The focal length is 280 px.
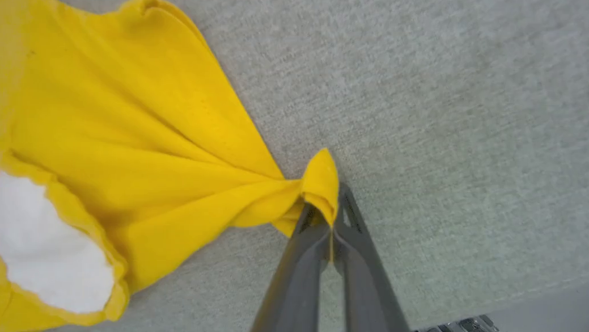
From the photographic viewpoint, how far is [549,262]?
11.1 centimetres

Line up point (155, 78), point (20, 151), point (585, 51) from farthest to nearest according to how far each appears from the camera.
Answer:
1. point (20, 151)
2. point (155, 78)
3. point (585, 51)

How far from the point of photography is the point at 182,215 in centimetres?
13.9

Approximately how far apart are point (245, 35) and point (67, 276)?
0.164m

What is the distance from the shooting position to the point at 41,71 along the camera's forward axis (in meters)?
0.142

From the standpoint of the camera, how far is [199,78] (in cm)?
12.9

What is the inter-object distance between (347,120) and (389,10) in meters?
0.045

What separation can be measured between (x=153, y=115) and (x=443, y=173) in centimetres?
13.3

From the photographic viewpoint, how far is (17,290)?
180 mm

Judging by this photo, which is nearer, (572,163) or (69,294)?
(572,163)

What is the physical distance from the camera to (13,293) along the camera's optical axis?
0.182 metres

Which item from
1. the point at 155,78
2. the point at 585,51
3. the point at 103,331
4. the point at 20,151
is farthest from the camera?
the point at 103,331

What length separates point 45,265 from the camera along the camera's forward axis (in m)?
0.166

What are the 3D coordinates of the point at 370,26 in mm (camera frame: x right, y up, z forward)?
(30, 55, 107)

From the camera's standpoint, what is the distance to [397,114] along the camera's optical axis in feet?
0.370

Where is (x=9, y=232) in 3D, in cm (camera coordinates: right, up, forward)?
(-15.6, -3.7, 16.2)

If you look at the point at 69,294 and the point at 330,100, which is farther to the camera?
the point at 69,294

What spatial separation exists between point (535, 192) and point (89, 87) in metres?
0.205

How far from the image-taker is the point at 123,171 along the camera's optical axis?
0.463 feet

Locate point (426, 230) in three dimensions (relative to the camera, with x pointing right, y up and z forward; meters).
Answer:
(0.060, -0.029, 0.121)

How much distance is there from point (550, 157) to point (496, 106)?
0.031m

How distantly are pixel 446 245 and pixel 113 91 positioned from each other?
0.169m
